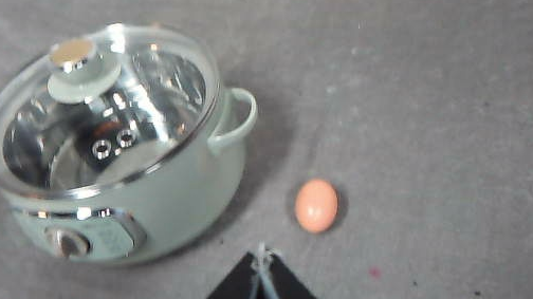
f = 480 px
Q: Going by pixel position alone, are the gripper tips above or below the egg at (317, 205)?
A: below
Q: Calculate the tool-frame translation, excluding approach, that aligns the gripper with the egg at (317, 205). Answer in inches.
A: 2.1 right, 5.0 down
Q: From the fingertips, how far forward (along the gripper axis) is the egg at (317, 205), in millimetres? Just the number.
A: 307
